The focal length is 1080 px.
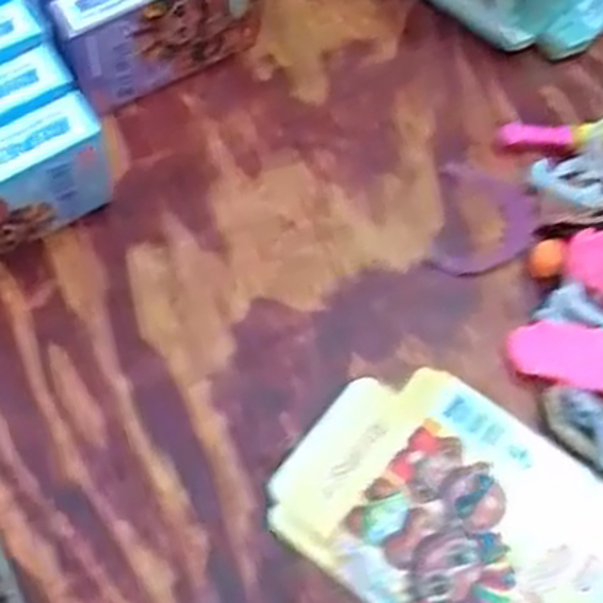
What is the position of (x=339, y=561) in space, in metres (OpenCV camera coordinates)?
(0.014, 0.098, 0.415)

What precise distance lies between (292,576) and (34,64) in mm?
222

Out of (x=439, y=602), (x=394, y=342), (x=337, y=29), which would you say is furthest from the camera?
(x=337, y=29)

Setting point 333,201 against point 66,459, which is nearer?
point 66,459

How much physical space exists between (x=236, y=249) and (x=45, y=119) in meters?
0.103

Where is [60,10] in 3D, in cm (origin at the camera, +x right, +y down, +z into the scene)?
(-9.8, -11.8, 42.8)

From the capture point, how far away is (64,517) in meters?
0.417

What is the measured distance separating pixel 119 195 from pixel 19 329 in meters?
0.075

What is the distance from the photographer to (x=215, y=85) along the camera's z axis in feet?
1.624

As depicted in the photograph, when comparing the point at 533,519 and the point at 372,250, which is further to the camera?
the point at 372,250

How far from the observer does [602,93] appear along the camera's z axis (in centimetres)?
51.2

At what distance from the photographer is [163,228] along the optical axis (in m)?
0.465

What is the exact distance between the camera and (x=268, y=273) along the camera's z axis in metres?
0.460

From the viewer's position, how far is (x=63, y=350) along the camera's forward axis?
44.1 centimetres

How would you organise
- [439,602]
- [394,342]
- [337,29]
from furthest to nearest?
[337,29], [394,342], [439,602]

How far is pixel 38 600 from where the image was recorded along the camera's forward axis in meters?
0.406

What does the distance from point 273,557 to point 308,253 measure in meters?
0.129

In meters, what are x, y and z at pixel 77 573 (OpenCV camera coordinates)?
(-0.085, 0.103, 0.410)

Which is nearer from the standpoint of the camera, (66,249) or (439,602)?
(439,602)

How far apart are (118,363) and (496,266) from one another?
16.6 cm

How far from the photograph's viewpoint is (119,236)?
462 millimetres

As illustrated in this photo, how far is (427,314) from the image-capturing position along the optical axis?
0.458m
